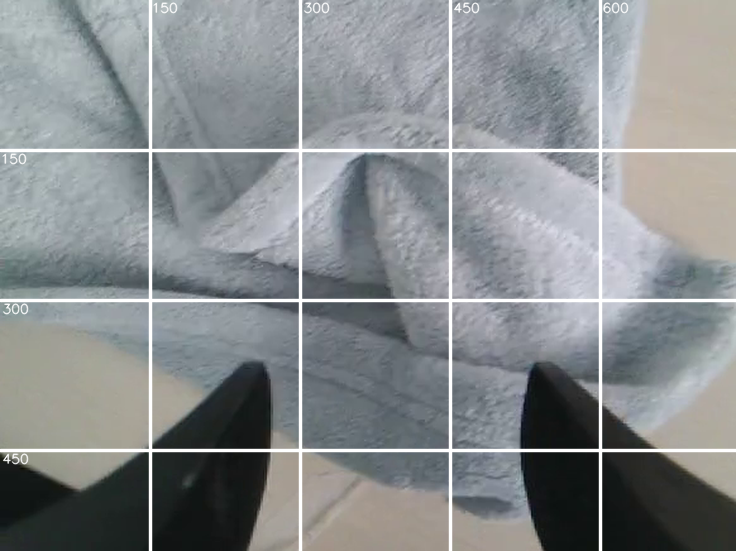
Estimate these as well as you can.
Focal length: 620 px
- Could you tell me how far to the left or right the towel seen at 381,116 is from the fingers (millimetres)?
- left by 5 mm
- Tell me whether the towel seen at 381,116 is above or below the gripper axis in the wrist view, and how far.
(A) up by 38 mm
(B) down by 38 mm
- A
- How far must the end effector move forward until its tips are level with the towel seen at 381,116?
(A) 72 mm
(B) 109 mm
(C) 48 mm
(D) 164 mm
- B
